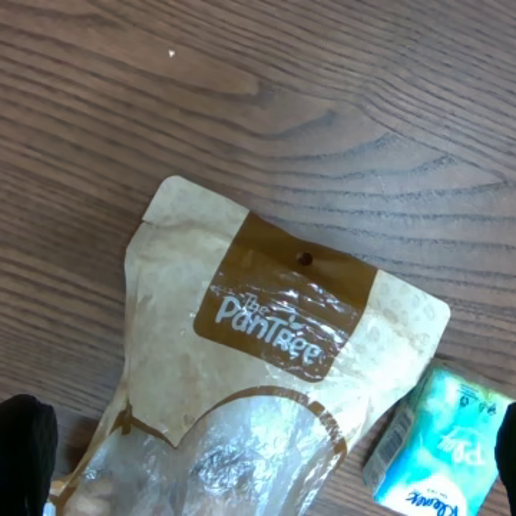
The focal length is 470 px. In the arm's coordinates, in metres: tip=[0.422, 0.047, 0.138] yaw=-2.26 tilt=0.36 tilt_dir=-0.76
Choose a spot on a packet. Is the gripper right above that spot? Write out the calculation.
Packet: at (281, 337)
Spot straight below the gripper: (262, 306)
Error right in the picture ≈ 0.009 m
Error up in the picture ≈ -0.016 m
Picture right, in the arm's axes = (cos(yaw), sin(yaw)) = (cos(-2.26), sin(-2.26)) = (-0.636, -0.772)
Picture up, in the arm's axes = (-sin(yaw), cos(yaw)) = (0.772, -0.636)
Move = error right × picture right + error up × picture up = 0.009 × (-0.636, -0.772) + (-0.016) × (0.772, -0.636) = (-0.018, 0.003) m
Goal = tip + move = (0.422, 0.047) + (-0.018, 0.003) = (0.404, 0.050) m
Length of the move = √((-0.018)² + 0.003²) = 0.018 m
Lined up (within 0.02 m)? 0.018 < 0.02, so yes
